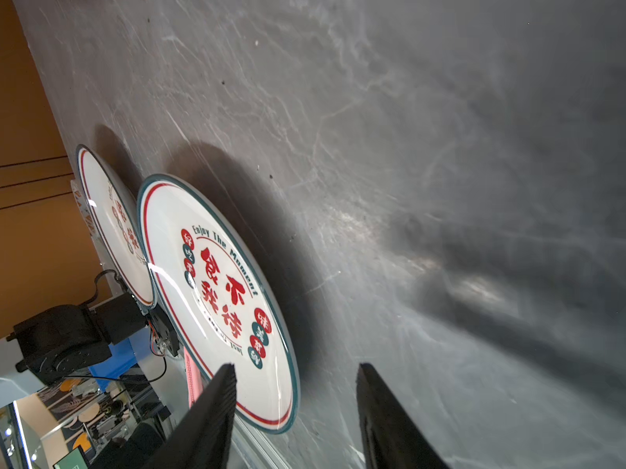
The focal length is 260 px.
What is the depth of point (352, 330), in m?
0.134
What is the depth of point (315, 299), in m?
0.146
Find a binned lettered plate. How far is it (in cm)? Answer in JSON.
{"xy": [214, 294], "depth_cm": 22.4}
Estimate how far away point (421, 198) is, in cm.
9.0
